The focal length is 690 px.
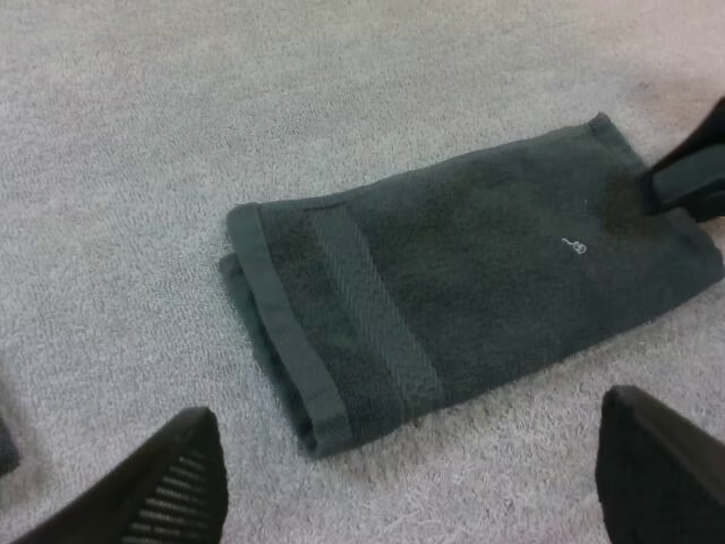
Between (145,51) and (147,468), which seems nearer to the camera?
(147,468)

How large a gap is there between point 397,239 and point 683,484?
0.843 feet

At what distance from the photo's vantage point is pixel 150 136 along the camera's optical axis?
1.089 feet

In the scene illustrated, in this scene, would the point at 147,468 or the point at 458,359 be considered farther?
the point at 458,359

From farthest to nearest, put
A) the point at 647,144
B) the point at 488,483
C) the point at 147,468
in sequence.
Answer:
the point at 647,144
the point at 488,483
the point at 147,468

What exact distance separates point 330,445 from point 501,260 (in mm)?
124

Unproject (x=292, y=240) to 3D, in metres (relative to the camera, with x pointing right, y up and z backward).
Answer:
(-0.039, 0.020, -0.319)

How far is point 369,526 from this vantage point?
0.266m

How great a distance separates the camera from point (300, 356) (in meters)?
0.292

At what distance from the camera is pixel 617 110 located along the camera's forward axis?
39.7 centimetres

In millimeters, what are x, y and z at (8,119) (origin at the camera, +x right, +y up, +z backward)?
(-171, 76, -321)

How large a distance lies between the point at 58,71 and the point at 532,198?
9.59 inches

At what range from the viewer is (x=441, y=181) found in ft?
1.152

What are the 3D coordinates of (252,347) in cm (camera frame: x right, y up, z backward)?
(-5.3, -2.7, -29.2)

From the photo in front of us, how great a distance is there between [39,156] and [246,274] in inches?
4.33

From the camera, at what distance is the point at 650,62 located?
420mm

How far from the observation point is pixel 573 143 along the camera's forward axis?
0.379 m

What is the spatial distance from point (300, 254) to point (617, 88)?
0.723ft

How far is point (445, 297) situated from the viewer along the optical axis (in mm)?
320

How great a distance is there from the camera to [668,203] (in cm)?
36.3

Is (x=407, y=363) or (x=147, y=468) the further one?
(x=407, y=363)

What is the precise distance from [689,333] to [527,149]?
0.408 feet

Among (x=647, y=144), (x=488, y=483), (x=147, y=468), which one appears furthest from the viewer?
(x=647, y=144)
